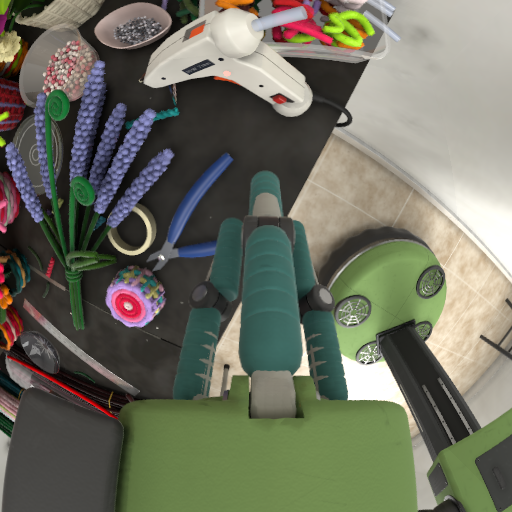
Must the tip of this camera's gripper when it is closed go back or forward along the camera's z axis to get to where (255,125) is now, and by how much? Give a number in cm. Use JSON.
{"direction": "forward", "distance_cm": 5.3}

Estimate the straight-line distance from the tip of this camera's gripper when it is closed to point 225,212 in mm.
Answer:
88

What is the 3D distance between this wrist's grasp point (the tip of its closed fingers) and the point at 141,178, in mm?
105

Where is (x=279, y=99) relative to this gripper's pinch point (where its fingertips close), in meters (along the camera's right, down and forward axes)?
(0.012, -0.091, 0.021)

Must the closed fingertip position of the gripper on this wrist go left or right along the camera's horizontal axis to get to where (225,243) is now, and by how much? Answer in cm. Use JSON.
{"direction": "left", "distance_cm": 1.9}

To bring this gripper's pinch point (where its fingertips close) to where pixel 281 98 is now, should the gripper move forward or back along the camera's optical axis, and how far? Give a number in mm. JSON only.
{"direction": "forward", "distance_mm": 21}

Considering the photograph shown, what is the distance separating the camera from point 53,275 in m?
0.237

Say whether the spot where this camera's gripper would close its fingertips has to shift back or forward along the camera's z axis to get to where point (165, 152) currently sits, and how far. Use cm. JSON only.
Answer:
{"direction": "forward", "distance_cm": 3.4}

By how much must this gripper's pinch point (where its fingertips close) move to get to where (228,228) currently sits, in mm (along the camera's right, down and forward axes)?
(-18, 0, 3)

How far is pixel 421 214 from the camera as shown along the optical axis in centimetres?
94.2

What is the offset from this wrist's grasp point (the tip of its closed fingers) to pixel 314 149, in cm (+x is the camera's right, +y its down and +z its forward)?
(4.3, -7.0, 5.9)

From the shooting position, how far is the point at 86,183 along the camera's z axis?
13.4cm

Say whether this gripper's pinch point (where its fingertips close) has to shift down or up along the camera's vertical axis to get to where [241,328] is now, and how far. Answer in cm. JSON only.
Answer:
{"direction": "down", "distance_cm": 3.0}

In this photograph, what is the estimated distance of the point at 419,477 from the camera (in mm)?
1363

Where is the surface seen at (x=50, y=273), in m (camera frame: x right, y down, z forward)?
(-0.237, 0.020, 0.232)

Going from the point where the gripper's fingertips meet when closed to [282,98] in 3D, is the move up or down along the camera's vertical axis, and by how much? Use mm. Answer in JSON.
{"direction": "up", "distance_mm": 92}

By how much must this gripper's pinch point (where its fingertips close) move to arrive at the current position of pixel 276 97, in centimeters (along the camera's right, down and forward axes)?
(1.0, -9.2, 2.1)
